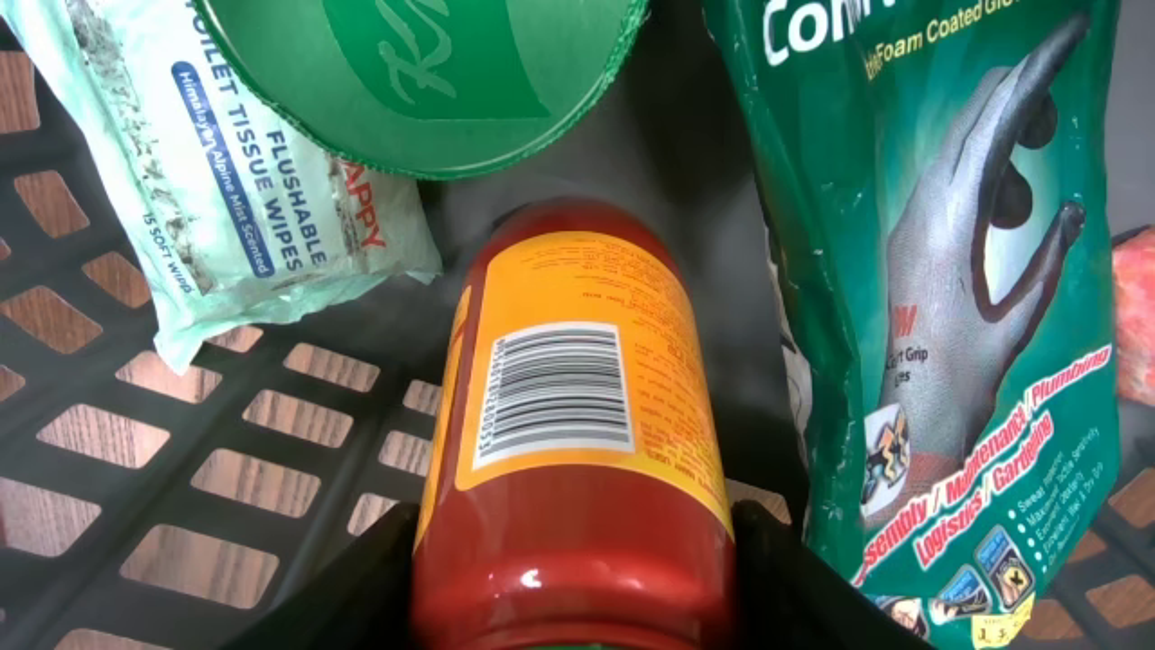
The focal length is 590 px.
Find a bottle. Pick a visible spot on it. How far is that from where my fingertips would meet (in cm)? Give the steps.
Where the fingertips would meet: pixel (573, 533), depth ≈ 9.5 cm
Bottle: pixel (574, 549), depth ≈ 6.7 cm
Forward = object depth - fingertip depth = 6.7 - 9.5 = -2.8 cm
Right of the fingertips ≈ 0.0 cm
Down from the fingertips ≈ -0.8 cm
Straight-line distance = √(forward² + right² + down²) = √((-2.8)² + 0.0² + (-0.8)²) = 2.9 cm
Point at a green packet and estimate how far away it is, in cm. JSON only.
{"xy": [924, 105], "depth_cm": 12.3}
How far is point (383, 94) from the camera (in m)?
0.085
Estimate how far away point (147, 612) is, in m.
0.107
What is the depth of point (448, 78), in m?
0.084
